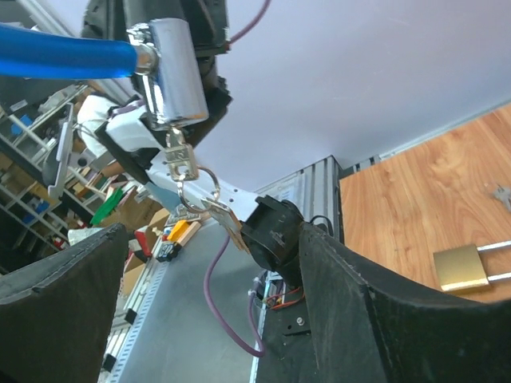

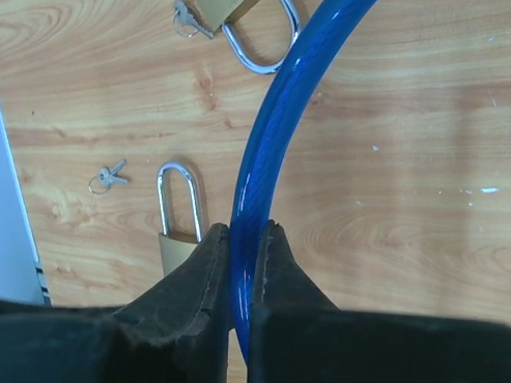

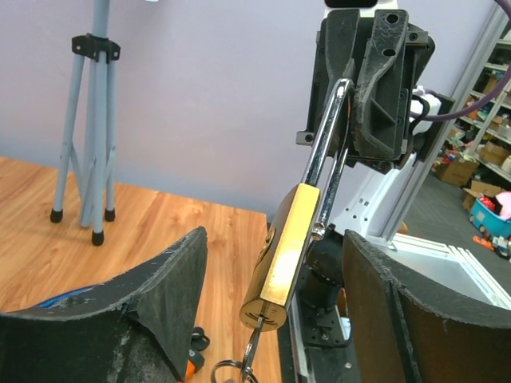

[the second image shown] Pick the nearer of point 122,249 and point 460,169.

Point 460,169.

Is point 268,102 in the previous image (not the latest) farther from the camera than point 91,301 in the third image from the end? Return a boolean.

True

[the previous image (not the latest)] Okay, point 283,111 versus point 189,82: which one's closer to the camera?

Point 283,111.

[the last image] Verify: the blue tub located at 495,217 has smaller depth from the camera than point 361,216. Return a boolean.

False

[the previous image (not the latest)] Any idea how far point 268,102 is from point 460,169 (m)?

~0.177 m.

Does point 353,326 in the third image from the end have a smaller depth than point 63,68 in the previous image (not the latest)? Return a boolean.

True

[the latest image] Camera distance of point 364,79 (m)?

~0.190 m.

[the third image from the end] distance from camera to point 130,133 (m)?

~0.472 m.

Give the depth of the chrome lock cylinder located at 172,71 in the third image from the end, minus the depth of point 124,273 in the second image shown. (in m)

-0.351 m.

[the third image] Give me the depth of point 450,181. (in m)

~4.528 m.

